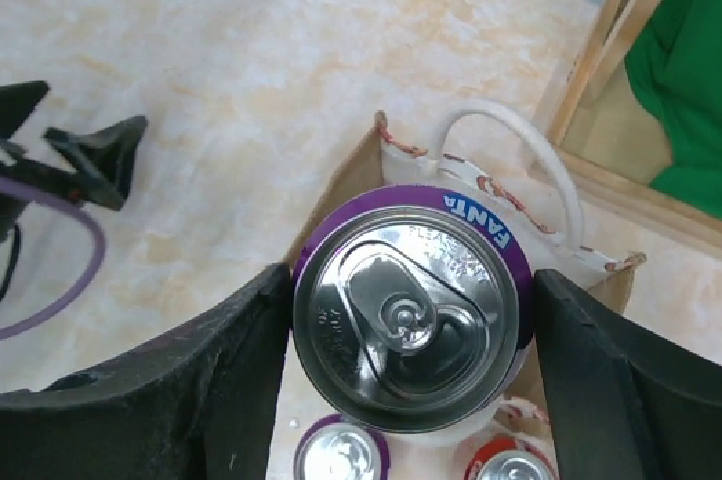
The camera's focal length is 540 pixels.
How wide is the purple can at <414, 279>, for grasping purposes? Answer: 2.2 inches
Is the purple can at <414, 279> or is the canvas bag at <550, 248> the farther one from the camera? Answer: the canvas bag
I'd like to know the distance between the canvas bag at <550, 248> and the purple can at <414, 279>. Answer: 11.6 inches
